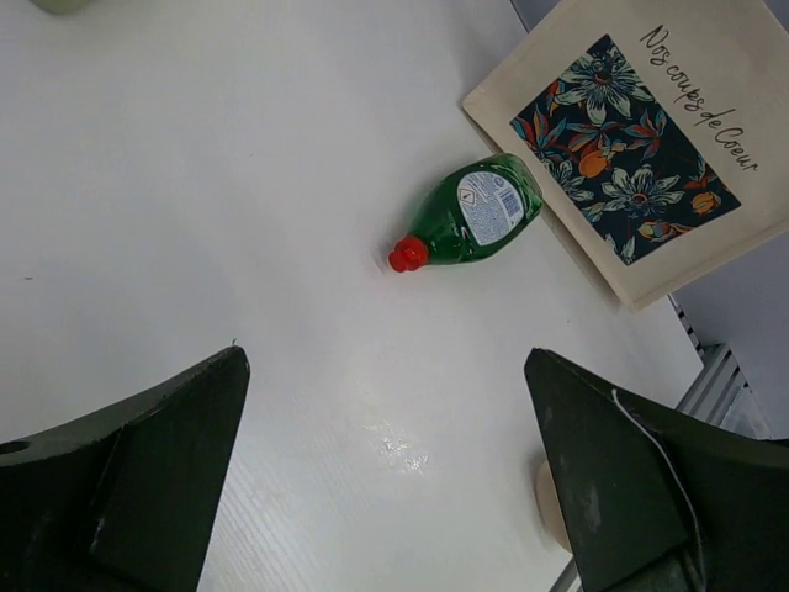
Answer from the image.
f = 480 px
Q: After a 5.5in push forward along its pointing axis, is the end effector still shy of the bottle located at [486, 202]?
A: Yes.
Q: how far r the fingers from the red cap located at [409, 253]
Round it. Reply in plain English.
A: The red cap located at [409, 253] is 11in away.
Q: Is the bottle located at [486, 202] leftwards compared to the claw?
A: No.
